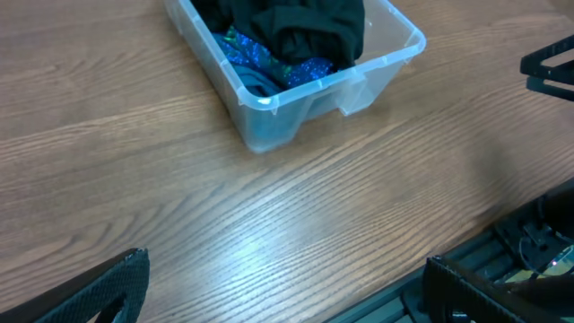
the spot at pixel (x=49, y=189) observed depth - 36 centimeters
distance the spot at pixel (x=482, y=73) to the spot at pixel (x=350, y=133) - 35 centimeters
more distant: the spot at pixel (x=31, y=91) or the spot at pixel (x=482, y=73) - the spot at pixel (x=482, y=73)
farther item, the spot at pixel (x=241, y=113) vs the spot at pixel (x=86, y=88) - the spot at pixel (x=86, y=88)
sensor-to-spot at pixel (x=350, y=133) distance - 47 centimeters
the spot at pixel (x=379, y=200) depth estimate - 42 centimeters
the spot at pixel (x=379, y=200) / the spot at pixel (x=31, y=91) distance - 53 centimeters
